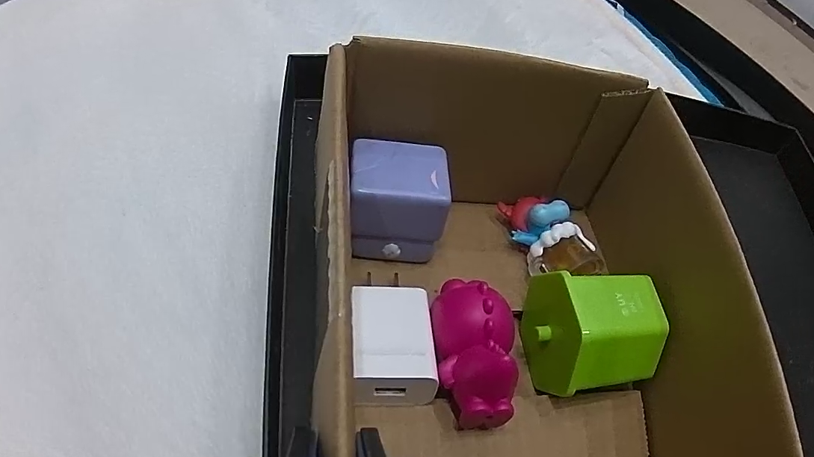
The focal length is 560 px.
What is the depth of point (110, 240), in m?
0.28
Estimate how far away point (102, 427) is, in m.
0.23
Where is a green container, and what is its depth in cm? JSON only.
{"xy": [593, 331], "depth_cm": 20.2}
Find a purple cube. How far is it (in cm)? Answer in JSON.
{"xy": [401, 199], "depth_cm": 23.3}
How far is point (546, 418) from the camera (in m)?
0.23
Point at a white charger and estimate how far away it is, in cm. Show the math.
Position in the image: (391, 345)
Edges: (394, 287), (395, 405)
Size in the image = sqrt((395 - 394)**2 + (405 - 287)**2) = 118 px
Physical size ~ 5.0 cm
Depth = focal length * physical size / size in the image = 560 * 5.0 / 118 = 23.7 cm
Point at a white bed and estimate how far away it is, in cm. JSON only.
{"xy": [7, 222], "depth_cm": 27.6}
